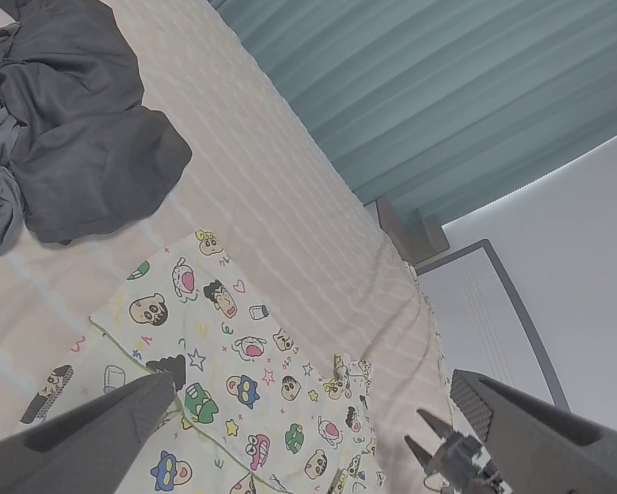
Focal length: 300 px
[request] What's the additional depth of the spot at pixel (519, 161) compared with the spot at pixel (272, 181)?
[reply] With the spot at pixel (272, 181) set to zero depth, the spot at pixel (519, 161) sits at 70.7cm.
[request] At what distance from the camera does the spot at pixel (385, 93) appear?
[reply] The distance between the lens and the spot at pixel (385, 93) is 132.9cm.
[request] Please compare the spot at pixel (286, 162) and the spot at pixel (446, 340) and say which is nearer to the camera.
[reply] From the camera's viewpoint, the closer of the spot at pixel (286, 162) and the spot at pixel (446, 340) is the spot at pixel (286, 162).
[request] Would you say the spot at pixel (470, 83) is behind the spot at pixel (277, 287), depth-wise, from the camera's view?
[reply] yes
